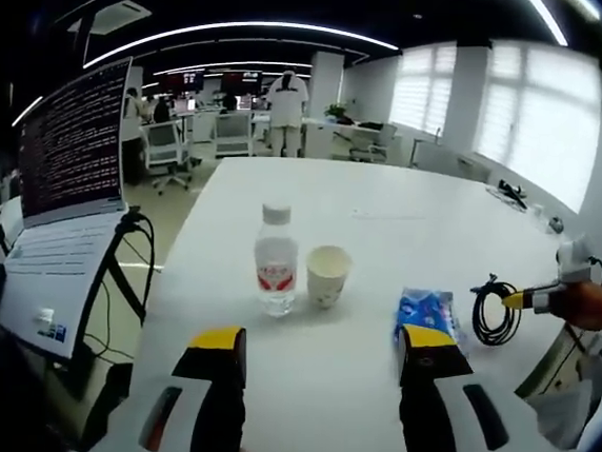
Is the bottle at (276,249) too wide to fit in a gripper that opens to 3 cm? Answer: yes
Is the paper cup at (329,263) too broad to fit between fingers with a 10 cm opening? Answer: no
Going from the paper cup at (329,263) to the bottle at (276,249), what are the camera-frame left/right, up/down and forward/back distances? Answer: left: 6.4 cm, up: 2.6 cm and back: 6.7 cm
